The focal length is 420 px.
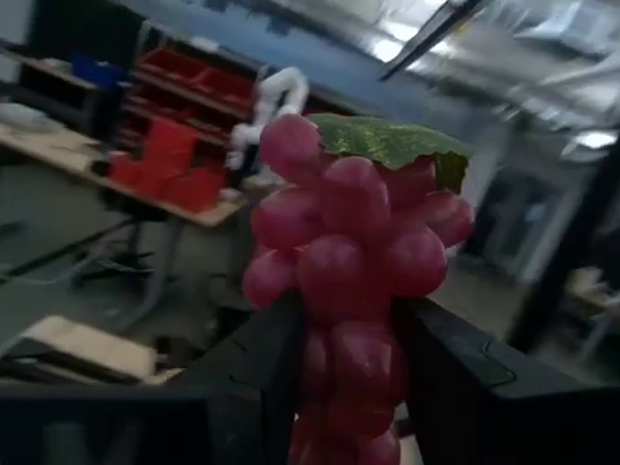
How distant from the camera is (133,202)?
261.2cm

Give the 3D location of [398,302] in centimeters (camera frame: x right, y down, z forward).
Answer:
(2.1, 1.7, 9.9)

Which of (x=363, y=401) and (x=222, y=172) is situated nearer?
(x=363, y=401)

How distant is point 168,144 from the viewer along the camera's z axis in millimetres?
2166

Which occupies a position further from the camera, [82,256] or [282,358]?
[82,256]

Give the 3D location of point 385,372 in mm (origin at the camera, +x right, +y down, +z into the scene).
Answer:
(17, 31, 93)

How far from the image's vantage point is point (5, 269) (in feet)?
8.784

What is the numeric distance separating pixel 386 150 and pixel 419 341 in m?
0.050

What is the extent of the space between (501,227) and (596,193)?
16.049 ft

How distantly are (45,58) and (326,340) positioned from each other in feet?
20.156

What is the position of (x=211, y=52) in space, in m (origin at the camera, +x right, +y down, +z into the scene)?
(-1.139, -2.081, 4.843)

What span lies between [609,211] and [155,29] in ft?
17.772

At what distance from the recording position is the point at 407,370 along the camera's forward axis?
0.092 m

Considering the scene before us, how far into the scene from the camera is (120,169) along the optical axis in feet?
7.426

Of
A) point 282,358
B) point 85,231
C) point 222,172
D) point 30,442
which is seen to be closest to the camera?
point 30,442

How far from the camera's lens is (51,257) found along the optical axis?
301.8 cm

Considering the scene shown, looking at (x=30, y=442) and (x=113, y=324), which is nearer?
(x=30, y=442)

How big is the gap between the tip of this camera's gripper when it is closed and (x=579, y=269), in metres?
0.601

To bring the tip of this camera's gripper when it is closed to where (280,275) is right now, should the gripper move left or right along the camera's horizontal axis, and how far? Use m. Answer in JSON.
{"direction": "left", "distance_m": 0.019}

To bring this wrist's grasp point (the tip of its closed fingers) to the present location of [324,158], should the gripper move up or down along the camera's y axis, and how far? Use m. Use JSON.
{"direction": "up", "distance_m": 0.040}

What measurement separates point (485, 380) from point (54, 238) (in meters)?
3.845

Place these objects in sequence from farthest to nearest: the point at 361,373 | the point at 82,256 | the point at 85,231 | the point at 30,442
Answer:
the point at 85,231
the point at 82,256
the point at 361,373
the point at 30,442

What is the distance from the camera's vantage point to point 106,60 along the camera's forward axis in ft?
16.079

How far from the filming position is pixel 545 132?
4.838 metres

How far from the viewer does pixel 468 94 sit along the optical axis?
4.849m

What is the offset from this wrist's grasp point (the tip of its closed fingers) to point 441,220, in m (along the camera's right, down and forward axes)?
(0.023, -0.023, 0.001)

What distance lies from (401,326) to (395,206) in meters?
0.033
